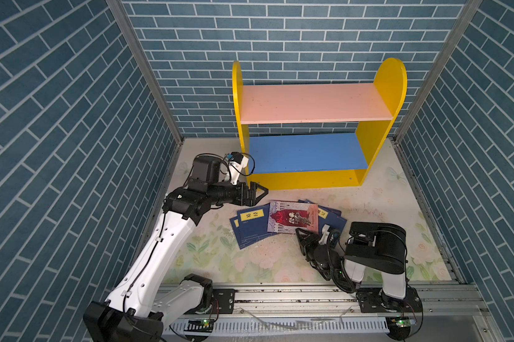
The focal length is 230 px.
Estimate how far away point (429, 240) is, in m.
0.89
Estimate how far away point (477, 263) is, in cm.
77.8
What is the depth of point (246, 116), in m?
0.73
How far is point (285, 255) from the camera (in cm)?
85.1
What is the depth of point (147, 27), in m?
0.86
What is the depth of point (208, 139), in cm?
127.4
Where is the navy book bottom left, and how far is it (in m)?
(234, 221), 0.927 m
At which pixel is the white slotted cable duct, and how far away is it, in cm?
(237, 323), 71.6 cm
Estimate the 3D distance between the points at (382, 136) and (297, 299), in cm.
62.8
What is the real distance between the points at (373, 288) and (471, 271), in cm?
36.1
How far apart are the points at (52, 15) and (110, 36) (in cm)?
22.6
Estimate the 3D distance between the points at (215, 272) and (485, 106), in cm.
107.0
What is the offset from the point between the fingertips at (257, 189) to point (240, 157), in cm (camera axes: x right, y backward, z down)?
-4.4, 6.0, -10.0
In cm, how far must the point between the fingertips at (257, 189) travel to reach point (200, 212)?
24.1
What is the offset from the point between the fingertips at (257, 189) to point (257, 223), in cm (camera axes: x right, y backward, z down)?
-2.0, -18.6, 16.0
